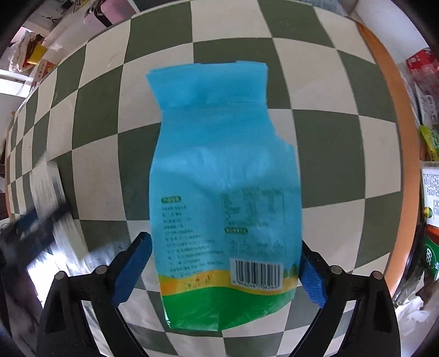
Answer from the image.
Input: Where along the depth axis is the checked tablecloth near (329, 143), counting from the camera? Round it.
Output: Roughly 13 centimeters.
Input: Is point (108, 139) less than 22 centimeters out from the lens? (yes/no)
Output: Yes.
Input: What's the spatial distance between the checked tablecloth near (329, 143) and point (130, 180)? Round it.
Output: roughly 20 centimeters
